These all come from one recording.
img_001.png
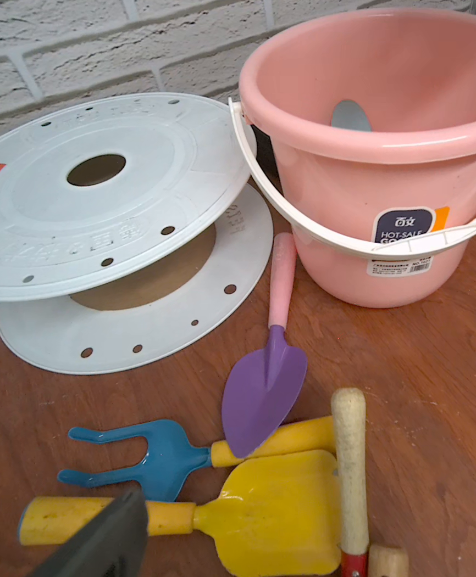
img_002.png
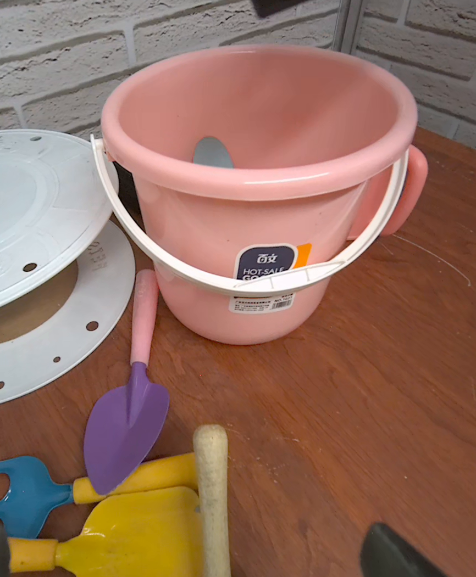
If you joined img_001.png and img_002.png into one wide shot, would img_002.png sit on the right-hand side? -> yes
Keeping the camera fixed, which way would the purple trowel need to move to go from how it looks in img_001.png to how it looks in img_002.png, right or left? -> left
